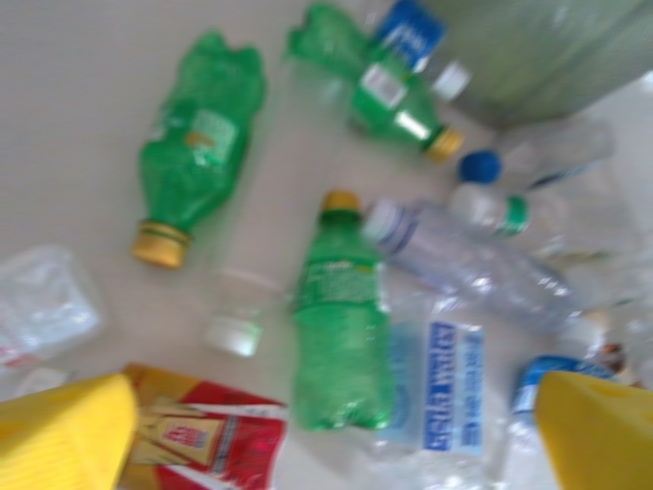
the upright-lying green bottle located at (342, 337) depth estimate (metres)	0.24
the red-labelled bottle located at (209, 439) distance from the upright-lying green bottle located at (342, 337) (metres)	0.09
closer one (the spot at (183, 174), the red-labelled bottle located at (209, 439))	red-labelled bottle located at (209, 439)
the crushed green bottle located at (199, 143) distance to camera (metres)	0.24
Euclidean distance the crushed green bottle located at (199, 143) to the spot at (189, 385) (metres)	0.14
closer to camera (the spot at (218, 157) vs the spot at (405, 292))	spot at (218, 157)
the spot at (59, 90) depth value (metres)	0.28
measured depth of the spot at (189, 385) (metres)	0.21
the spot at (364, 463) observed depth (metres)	0.27
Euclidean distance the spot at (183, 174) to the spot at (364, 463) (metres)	0.22
